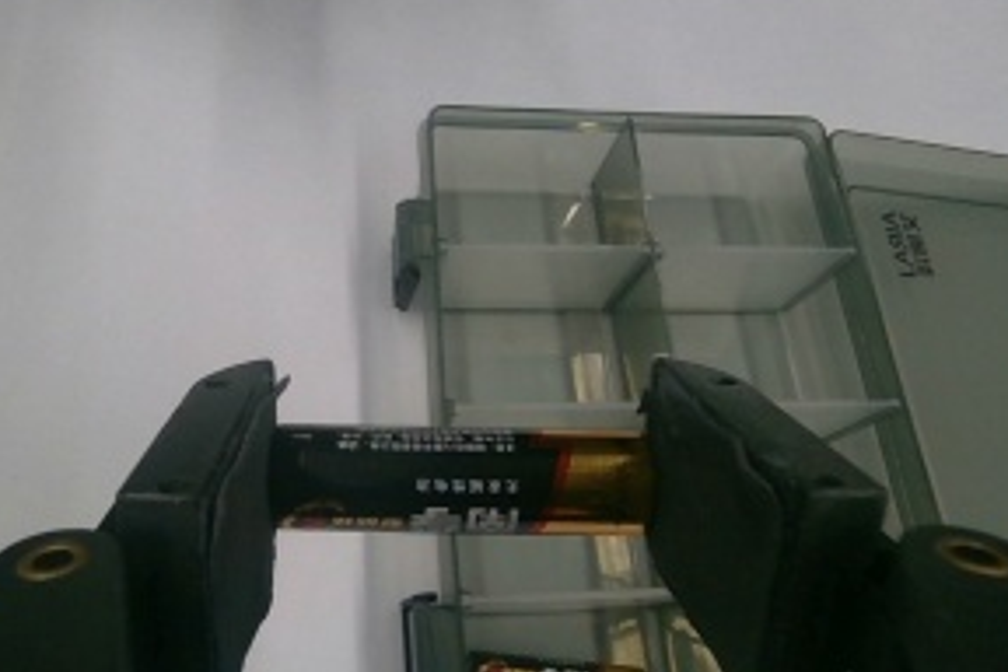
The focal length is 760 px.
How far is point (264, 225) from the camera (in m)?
0.261
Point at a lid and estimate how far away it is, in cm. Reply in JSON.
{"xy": [995, 236], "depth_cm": 27.6}
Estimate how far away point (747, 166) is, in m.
0.265
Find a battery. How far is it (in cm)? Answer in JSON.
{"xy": [362, 481], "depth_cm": 8.6}
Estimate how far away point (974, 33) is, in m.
0.323
